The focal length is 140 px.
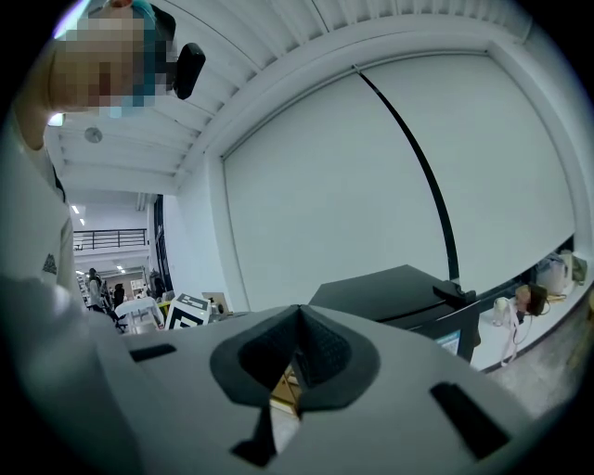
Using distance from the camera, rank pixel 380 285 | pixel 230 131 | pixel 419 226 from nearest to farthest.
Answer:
pixel 380 285, pixel 419 226, pixel 230 131

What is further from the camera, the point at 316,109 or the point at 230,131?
the point at 230,131

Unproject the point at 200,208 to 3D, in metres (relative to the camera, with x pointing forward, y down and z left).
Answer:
(1.430, -0.340, 1.177)

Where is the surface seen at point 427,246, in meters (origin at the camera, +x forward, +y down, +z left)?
(0.680, 0.056, -0.778)

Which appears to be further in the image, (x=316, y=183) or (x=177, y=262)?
(x=177, y=262)

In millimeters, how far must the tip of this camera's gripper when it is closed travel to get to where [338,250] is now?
873

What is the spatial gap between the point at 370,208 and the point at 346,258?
36.5 centimetres

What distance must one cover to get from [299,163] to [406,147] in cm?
78.1

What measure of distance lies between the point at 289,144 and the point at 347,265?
42.94 inches

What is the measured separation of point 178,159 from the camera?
59.88 inches

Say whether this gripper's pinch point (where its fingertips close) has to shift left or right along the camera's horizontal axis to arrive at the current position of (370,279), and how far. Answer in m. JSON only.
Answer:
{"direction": "right", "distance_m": 0.268}

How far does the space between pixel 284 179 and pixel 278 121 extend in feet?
2.12

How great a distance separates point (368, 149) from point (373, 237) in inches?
23.32

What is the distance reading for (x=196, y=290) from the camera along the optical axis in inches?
63.43

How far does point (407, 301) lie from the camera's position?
9.71 inches

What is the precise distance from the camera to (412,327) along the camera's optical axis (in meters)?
0.19

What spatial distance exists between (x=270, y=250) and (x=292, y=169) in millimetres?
712

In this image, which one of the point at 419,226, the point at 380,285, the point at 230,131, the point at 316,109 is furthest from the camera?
the point at 230,131

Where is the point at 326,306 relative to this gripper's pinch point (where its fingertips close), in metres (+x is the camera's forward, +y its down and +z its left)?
(0.255, 0.140, -0.080)

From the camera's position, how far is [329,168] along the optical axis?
0.94 meters

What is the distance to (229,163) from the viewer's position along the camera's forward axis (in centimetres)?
144.2

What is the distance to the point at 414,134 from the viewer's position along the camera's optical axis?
0.64 m

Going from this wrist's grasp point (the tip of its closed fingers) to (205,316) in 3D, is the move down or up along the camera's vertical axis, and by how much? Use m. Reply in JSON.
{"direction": "down", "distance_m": 0.065}

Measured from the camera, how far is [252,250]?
129.7 centimetres

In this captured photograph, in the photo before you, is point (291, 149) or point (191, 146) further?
point (191, 146)

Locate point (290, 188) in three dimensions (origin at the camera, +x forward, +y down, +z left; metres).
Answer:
(1.087, -0.388, 0.079)

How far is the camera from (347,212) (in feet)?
2.94
